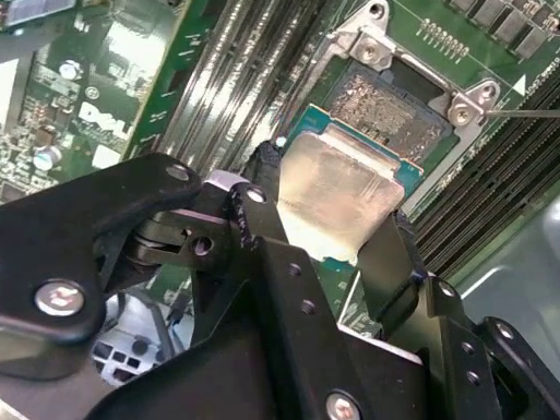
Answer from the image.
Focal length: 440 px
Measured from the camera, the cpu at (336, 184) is 14.3cm away.
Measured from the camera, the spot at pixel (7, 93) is 18.0cm away.
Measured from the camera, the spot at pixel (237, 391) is 6.4cm away.
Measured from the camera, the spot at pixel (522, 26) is 15.5cm away.
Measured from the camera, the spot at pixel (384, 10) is 15.8cm away.
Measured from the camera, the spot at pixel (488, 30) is 15.8cm away.
